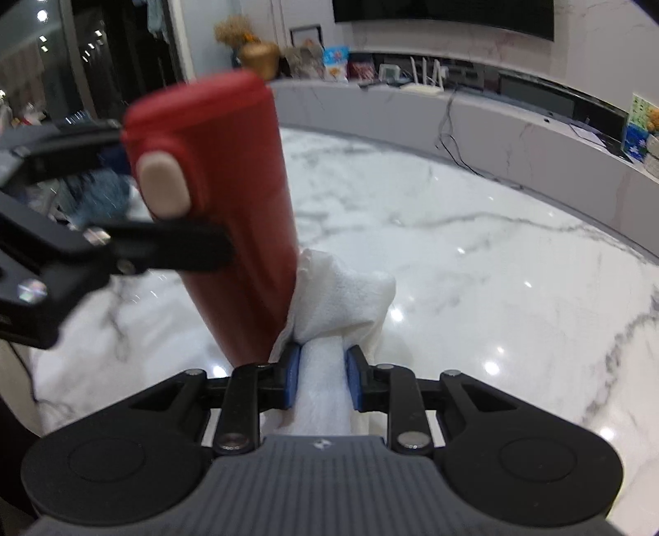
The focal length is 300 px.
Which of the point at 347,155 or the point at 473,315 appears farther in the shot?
the point at 347,155

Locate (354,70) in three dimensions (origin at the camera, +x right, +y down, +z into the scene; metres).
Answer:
(0.177, -1.217, 1.506)

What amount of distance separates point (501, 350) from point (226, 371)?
19.7 centimetres

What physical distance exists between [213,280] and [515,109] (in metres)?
1.47

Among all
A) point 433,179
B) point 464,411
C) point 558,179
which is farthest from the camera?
point 558,179

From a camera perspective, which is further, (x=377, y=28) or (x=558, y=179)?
(x=377, y=28)

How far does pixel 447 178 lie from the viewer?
1.218 feet

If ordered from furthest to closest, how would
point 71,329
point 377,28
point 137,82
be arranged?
1. point 137,82
2. point 377,28
3. point 71,329

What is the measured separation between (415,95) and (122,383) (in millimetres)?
1451

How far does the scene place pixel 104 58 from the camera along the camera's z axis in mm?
1609

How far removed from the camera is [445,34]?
3.445 ft

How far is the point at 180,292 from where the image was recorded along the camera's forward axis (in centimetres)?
26.7

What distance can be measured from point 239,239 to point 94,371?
21.7cm

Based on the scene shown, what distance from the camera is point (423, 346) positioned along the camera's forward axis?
0.665ft

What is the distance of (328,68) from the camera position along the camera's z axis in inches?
57.75

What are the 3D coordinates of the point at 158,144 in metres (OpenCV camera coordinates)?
(-0.052, -0.042, 0.080)

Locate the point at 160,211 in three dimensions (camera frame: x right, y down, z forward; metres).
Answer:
(-0.057, -0.023, 0.094)

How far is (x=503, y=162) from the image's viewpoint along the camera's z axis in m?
1.09

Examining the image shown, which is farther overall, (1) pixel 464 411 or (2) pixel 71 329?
(2) pixel 71 329

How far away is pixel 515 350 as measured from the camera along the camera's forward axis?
189 mm

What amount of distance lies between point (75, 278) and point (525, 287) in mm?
293

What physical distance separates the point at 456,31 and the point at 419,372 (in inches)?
61.99

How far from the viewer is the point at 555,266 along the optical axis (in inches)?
9.46
